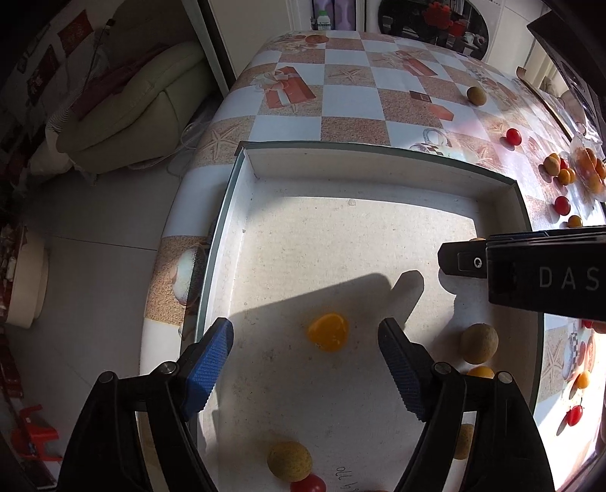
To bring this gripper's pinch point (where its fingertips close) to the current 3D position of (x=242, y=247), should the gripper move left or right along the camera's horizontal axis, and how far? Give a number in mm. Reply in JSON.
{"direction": "left", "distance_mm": 42}

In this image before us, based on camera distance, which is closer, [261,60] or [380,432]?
[380,432]

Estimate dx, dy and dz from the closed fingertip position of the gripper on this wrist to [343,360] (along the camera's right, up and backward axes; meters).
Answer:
(0.023, -0.025, 0.005)

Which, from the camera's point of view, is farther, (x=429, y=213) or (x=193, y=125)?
(x=193, y=125)

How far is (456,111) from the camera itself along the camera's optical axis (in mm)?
191

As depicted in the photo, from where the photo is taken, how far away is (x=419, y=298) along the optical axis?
133 mm

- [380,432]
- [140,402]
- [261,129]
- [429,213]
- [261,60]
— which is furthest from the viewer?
[261,60]

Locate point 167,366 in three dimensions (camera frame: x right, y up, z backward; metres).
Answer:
(-0.051, -0.040, -0.069)

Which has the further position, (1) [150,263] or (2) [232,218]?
(1) [150,263]

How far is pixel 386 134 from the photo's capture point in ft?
0.600

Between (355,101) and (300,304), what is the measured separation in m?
0.210

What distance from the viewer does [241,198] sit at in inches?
5.86

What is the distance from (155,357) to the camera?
134mm

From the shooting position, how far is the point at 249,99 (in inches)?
8.27

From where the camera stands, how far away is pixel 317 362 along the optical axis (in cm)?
12.7

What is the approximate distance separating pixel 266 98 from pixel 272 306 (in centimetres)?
21.5

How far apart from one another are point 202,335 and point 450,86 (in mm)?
390

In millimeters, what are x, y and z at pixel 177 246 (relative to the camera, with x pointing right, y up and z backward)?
(-97, 9, -159)

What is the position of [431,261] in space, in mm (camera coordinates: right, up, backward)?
(84, -2, -140)

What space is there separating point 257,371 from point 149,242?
3.190ft

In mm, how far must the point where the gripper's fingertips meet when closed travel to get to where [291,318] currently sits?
11

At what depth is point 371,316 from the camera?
13.3 centimetres

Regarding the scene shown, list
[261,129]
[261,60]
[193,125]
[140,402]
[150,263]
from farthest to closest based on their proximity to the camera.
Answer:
[193,125] → [150,263] → [261,60] → [261,129] → [140,402]

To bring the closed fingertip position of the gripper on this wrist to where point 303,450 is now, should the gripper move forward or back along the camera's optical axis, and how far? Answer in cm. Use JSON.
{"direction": "back", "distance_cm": 3.3}

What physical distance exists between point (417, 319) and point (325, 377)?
6.6 cm

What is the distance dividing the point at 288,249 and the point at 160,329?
0.110 metres

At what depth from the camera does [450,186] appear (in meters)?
0.148
